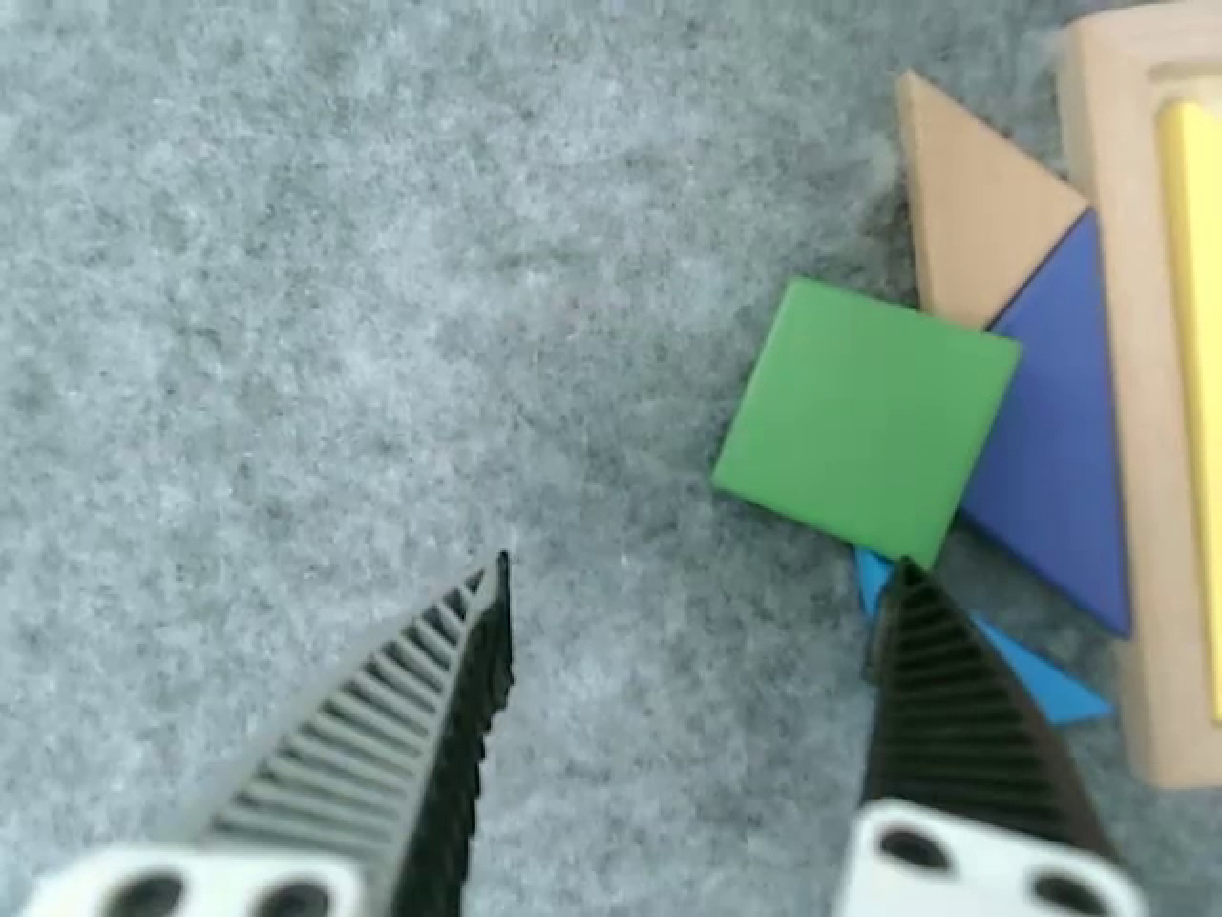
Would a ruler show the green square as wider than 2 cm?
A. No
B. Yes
B.
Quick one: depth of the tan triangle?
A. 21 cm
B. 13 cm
B.
